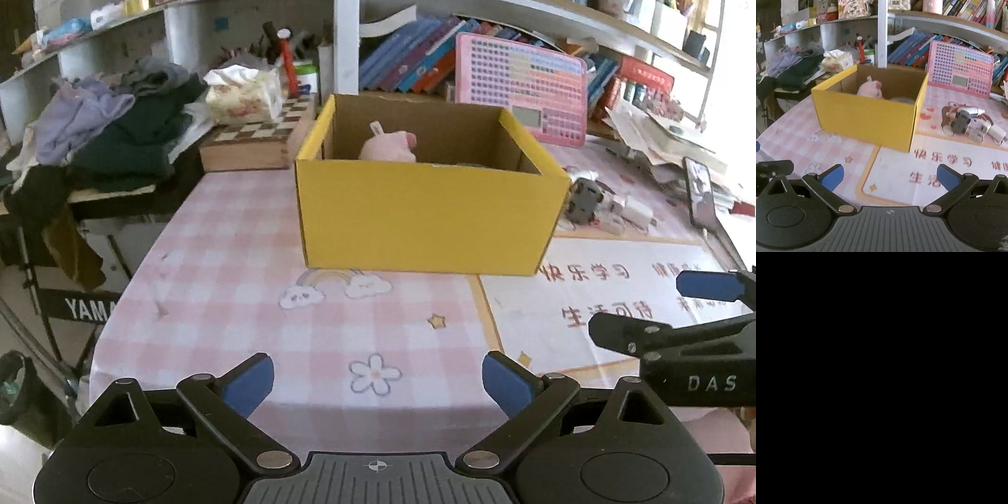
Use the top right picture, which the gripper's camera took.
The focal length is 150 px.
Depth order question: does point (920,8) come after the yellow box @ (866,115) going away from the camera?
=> yes
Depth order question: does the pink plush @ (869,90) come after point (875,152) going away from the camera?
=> yes
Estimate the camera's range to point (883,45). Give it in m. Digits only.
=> 0.619
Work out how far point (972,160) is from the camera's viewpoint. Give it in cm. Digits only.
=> 29.3
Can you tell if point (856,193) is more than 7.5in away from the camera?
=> yes
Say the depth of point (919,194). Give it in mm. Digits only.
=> 238
